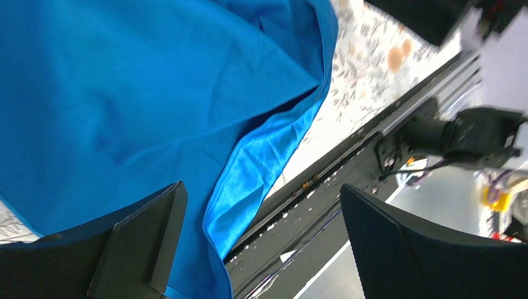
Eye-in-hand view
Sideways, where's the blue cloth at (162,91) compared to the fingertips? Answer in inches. From here, 3.6 in left.
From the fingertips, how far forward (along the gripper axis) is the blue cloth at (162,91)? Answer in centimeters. About 11.8 cm, forward only.
